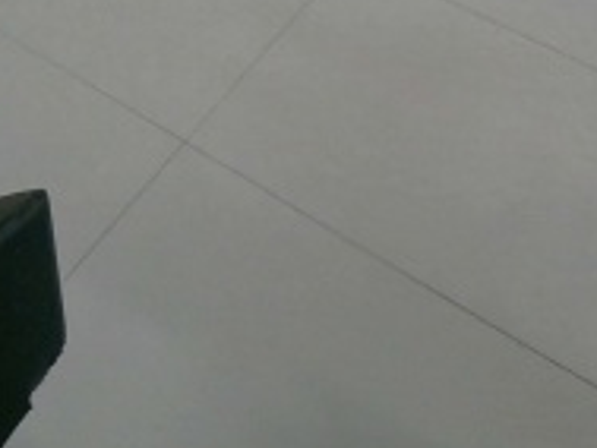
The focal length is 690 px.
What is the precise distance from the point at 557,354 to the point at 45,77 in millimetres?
175

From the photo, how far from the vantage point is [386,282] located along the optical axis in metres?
0.19

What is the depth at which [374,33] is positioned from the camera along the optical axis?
0.22m

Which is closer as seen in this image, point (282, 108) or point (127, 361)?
point (127, 361)

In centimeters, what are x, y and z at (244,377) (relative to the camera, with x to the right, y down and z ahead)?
(-1.3, 3.9, 18.0)

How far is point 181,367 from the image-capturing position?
0.597ft

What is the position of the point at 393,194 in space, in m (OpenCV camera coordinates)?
(0.028, -0.009, 0.199)

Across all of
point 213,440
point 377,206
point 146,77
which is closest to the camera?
point 213,440

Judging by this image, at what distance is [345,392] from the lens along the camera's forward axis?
0.580 feet

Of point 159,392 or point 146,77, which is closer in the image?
point 159,392

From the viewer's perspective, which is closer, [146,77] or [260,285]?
[260,285]

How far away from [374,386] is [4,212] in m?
0.12

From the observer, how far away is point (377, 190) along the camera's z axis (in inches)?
7.86

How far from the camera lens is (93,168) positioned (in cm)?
20.8

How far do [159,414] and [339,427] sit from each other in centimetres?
4.5

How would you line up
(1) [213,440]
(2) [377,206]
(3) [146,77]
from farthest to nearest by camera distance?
(3) [146,77] → (2) [377,206] → (1) [213,440]

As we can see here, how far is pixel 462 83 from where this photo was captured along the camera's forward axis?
0.699 ft

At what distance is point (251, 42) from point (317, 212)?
0.07 metres

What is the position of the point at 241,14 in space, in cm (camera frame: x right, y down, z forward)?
(-1.9, -7.1, 22.9)

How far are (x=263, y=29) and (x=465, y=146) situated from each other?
78 mm

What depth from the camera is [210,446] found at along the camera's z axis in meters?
0.17

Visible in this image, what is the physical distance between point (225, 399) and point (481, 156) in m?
0.10

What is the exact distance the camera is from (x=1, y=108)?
218 millimetres
